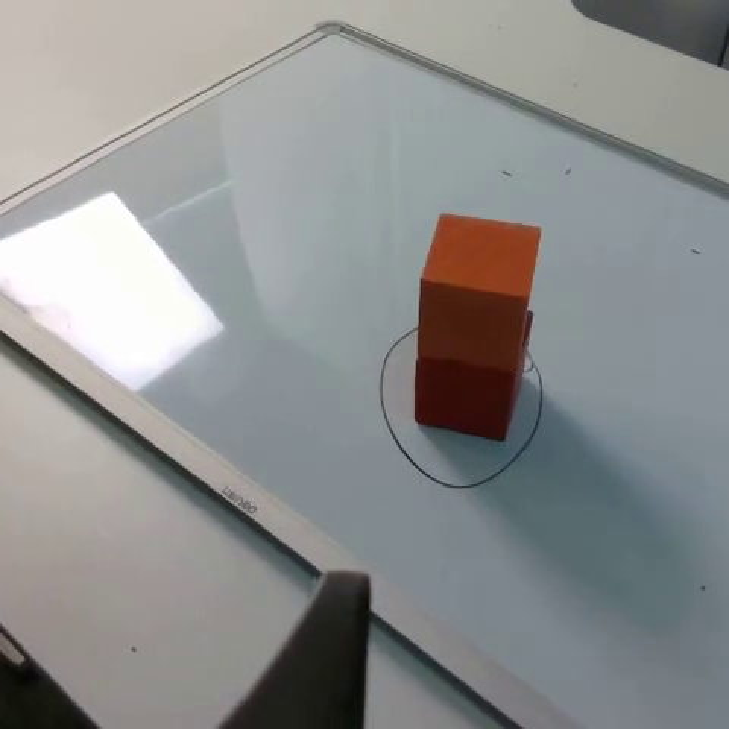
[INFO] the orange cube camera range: 40.8 cm
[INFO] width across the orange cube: 4.8 cm
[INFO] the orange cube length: 6.8 cm
